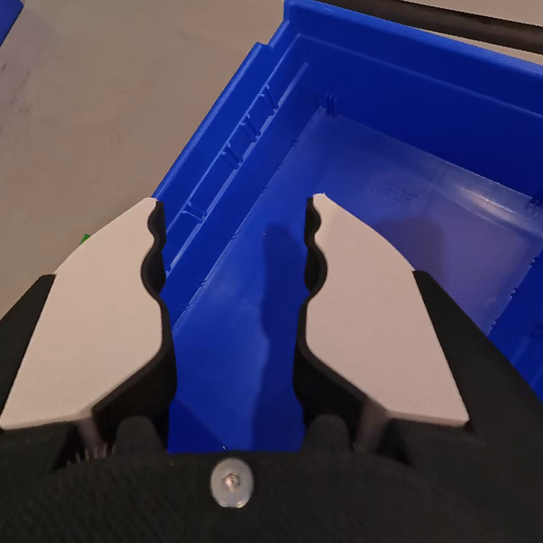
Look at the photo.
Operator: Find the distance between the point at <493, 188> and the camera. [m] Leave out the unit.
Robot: 0.264
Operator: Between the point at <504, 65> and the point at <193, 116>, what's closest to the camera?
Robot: point at <504, 65>
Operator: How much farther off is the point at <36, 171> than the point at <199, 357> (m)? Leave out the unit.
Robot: 0.075
